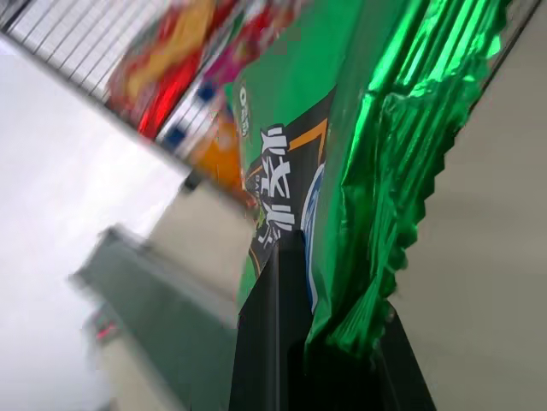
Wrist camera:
Operator: Give me the direct distance from the spot at (x=156, y=105) to the spot at (x=138, y=43). Report lengths in cm. Reply in plain English.
Robot: The real-world distance between the spot at (x=156, y=105) and the spot at (x=138, y=43) is approximately 10.2 cm.
Operator: Tell me the distance from the viewpoint to the spot at (x=346, y=344). Report lengths in cm. Reply in plain English.
Robot: The camera is separated from the spot at (x=346, y=344) by 6.2 cm.
Operator: what depth is the spot at (x=517, y=39) at
Report lengths in cm. Reply in plain English.
Robot: The depth at the spot at (x=517, y=39) is 33.8 cm.
Operator: Report the depth value at the spot at (x=156, y=105). Report lengths in cm. Reply in plain English.
Robot: The depth at the spot at (x=156, y=105) is 24.4 cm.
